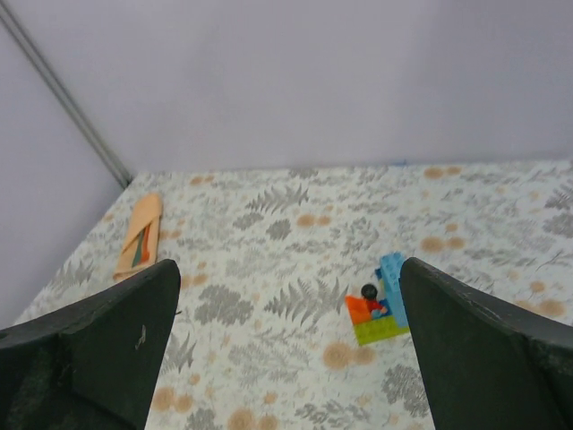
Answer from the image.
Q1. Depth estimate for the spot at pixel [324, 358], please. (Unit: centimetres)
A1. approximately 59.6 centimeters

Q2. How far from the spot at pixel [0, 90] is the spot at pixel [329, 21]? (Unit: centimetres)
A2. approximately 74.4 centimeters

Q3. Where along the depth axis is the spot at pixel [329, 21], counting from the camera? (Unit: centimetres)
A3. approximately 70.4 centimeters

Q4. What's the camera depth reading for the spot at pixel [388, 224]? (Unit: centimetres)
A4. approximately 75.7 centimeters

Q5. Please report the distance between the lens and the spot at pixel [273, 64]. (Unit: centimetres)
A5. approximately 79.5 centimeters

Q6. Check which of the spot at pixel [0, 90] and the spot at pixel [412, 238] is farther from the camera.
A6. the spot at pixel [0, 90]

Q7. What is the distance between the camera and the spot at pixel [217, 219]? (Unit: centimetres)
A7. approximately 92.0 centimeters

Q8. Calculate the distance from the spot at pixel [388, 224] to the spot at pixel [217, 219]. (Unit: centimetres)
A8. approximately 39.8 centimeters

